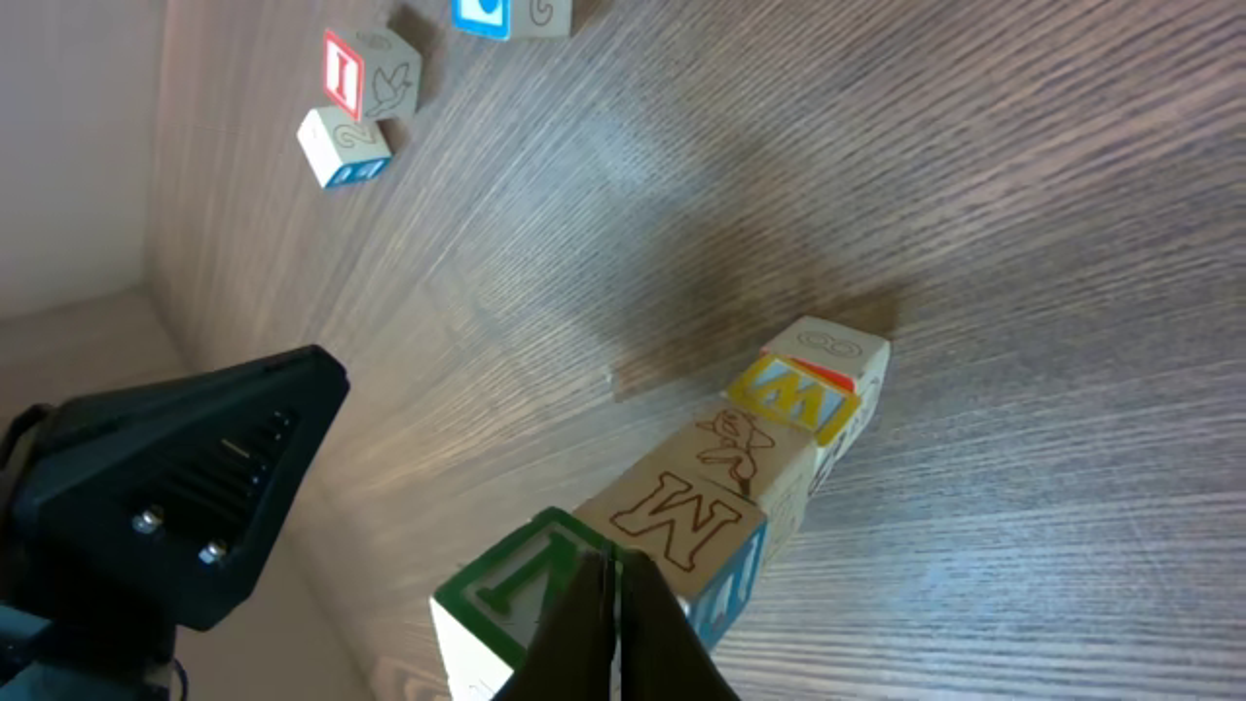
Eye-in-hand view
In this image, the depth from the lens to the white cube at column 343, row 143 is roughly 0.311 m.
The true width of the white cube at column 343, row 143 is 0.039 m.
